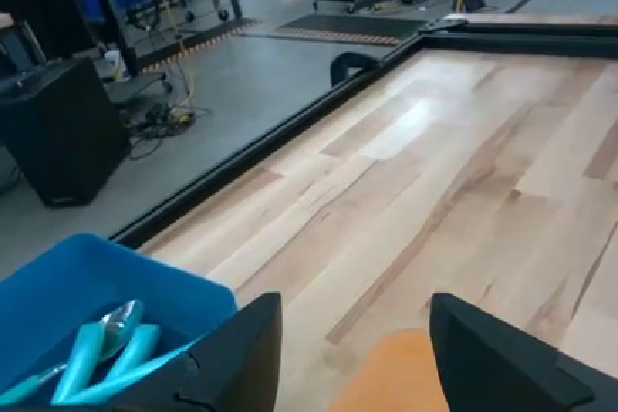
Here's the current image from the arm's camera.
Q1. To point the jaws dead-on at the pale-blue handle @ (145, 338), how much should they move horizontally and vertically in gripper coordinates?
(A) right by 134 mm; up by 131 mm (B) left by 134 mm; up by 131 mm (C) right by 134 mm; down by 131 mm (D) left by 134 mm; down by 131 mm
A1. D

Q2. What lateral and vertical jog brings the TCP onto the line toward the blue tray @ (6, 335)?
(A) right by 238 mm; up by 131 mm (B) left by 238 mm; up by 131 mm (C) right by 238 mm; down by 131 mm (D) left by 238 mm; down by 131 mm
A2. D

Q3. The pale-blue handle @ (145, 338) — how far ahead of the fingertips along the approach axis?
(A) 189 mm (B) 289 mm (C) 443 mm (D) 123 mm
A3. A

